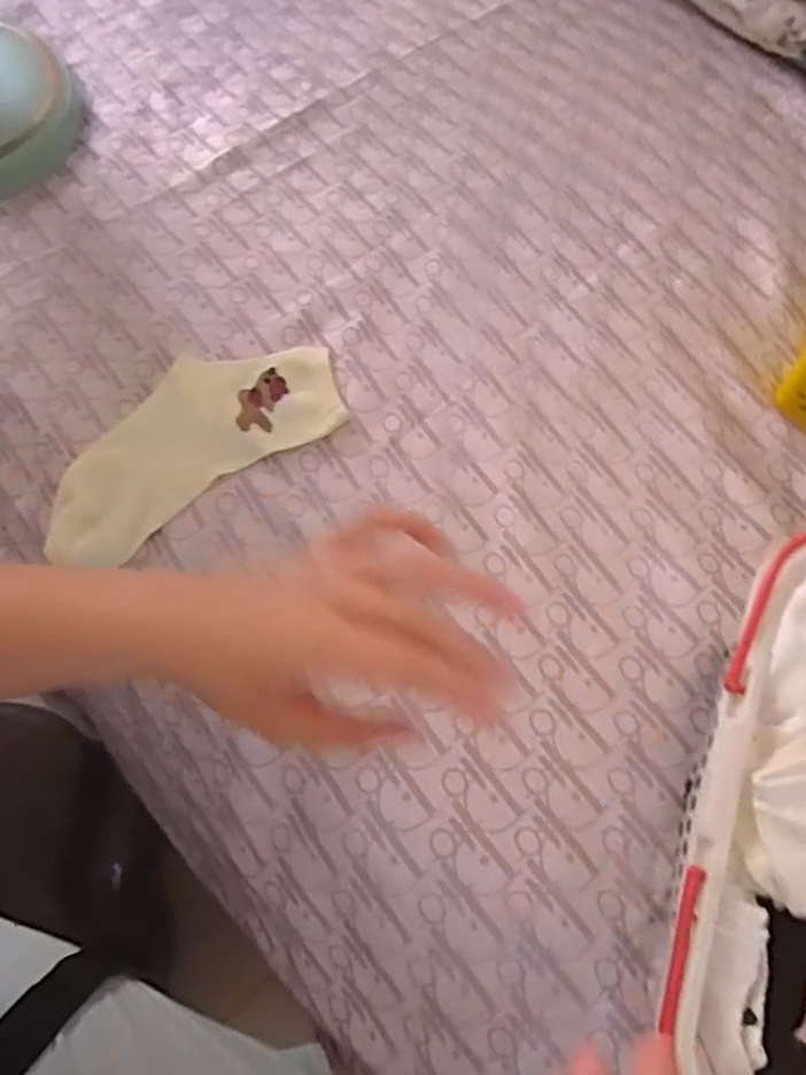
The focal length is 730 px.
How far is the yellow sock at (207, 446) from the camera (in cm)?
50.3
